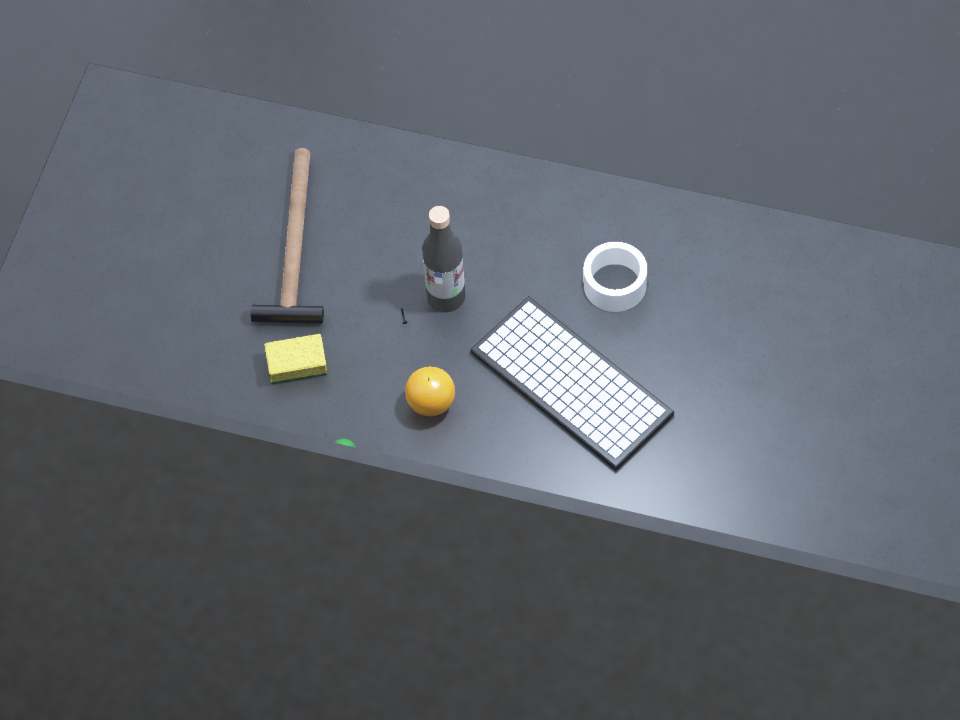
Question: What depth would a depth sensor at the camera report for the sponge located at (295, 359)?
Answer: ~420 cm.

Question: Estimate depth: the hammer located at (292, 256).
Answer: ~431 cm.

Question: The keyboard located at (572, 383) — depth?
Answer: ~418 cm.

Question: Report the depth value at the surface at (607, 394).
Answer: ~417 cm.

